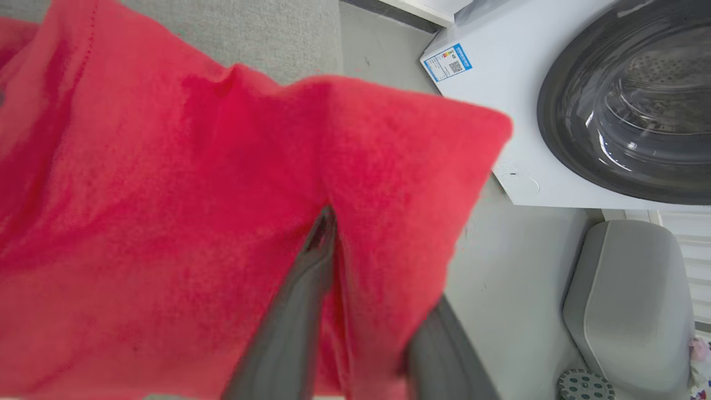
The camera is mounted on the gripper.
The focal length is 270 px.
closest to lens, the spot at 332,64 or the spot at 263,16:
The spot at 263,16.
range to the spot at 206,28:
15.0 cm.
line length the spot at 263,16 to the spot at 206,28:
3.9 cm.
